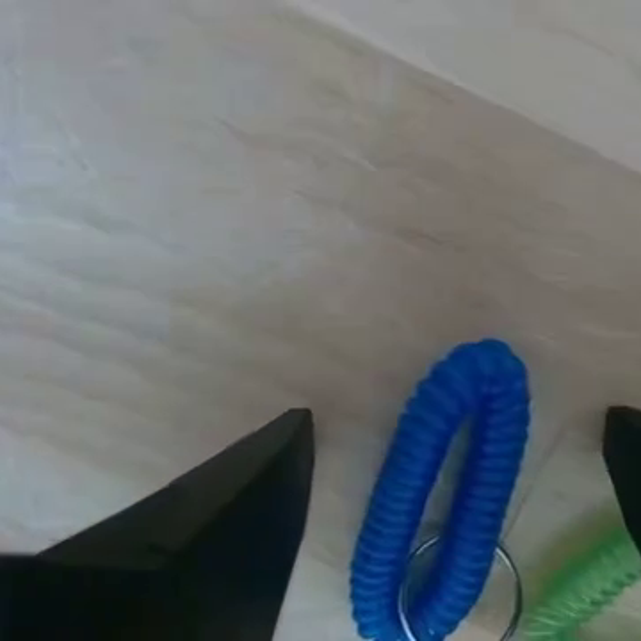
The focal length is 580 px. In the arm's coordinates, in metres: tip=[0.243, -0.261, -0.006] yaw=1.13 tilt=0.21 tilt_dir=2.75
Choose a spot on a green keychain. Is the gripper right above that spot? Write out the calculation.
Green keychain: pixel (584, 579)
Where the gripper would land: (454, 427)
Offset right in the image ~ 0.025 m
Offset up in the image ~ -0.030 m
Image right, in the arm's axes = (cos(yaw), sin(yaw)) = (cos(1.13), sin(1.13)) = (0.427, 0.904)
Image up, in the arm's axes = (-sin(yaw), cos(yaw)) = (-0.904, 0.427)
Move = offset right * image right + offset up * image up = 0.025 * (0.427, 0.904) + (-0.030) * (-0.904, 0.427) = (0.038, 0.010) m
Goal = tip + move = (0.243, -0.261) + (0.038, 0.010) = (0.281, -0.251) m
Distance to move = sqrt(0.038**2 + 0.010**2) = 0.039 m
Lined up (within 0.02 m)? 0.039 >= 0.02, so no
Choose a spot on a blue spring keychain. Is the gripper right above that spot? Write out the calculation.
Blue spring keychain: pixel (449, 481)
Where the gripper would land: (454, 427)
Offset right in the image ~ -0.002 m
Offset up in the image ~ -0.011 m
Image right, in the arm's axes = (cos(yaw), sin(yaw)) = (cos(1.13), sin(1.13)) = (0.427, 0.904)
Image up, in the arm's axes = (-sin(yaw), cos(yaw)) = (-0.904, 0.427)
Move = offset right * image right + offset up * image up = -0.002 * (0.427, 0.904) + (-0.011) * (-0.904, 0.427) = (0.009, -0.007) m
Goal = tip + move = (0.243, -0.261) + (0.009, -0.007) = (0.252, -0.268) m
Distance to move = sqrt(0.009**2 + (-0.007)**2) = 0.011 m
Lined up (within 0.02 m)? 0.011 < 0.02, so yes
